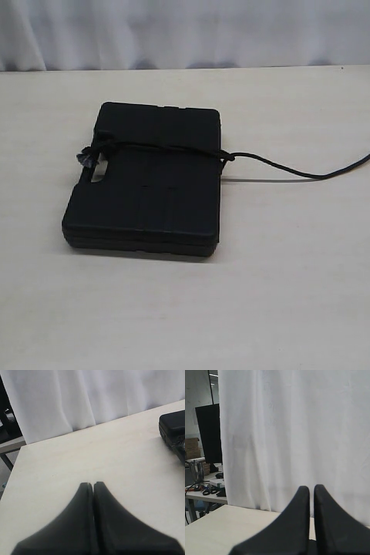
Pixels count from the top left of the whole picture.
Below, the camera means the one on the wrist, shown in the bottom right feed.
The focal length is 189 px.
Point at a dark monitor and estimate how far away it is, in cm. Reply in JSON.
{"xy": [209, 432], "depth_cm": 138.6}
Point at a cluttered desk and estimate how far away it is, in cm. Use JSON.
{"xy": [207, 487], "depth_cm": 128.4}
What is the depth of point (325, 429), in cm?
76.4
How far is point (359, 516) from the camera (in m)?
0.753
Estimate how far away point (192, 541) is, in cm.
70.8
